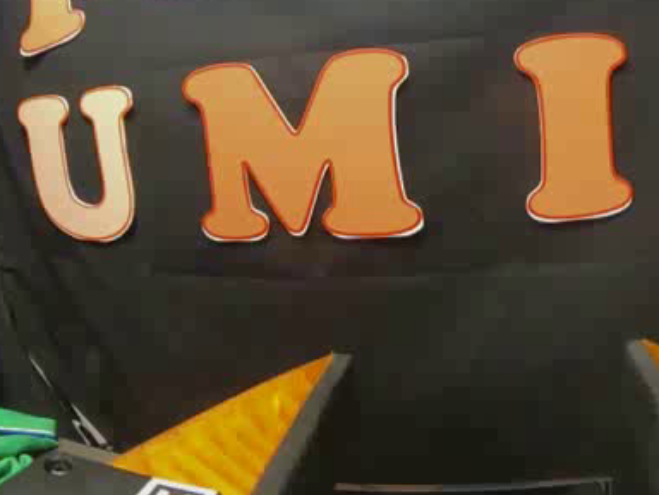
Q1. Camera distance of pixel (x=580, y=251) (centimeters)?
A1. 77.7

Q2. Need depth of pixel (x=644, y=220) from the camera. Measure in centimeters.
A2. 73.6

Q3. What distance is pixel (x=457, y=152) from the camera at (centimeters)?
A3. 78.8

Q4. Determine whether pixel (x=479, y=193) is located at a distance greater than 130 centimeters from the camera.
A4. No

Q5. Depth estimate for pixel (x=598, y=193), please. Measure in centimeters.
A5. 74.6

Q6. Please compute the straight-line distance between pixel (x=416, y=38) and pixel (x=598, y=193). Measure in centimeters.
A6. 38.5

